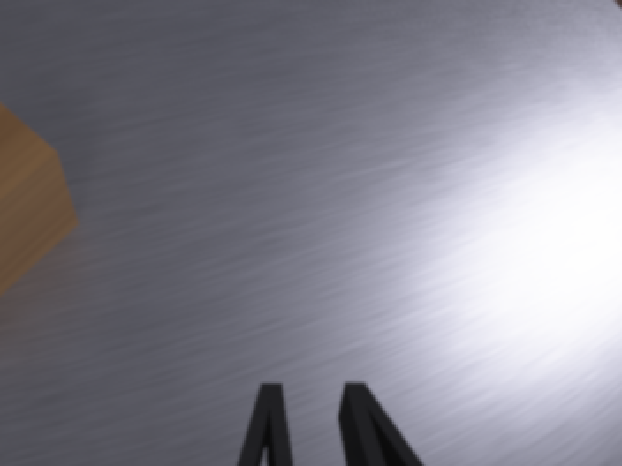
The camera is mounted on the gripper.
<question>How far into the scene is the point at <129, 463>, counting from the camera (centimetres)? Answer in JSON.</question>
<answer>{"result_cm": 13.2}</answer>
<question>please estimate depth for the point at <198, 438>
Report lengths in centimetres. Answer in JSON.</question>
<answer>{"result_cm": 13.9}</answer>
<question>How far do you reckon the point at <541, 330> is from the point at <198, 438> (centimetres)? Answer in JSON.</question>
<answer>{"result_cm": 11.7}</answer>
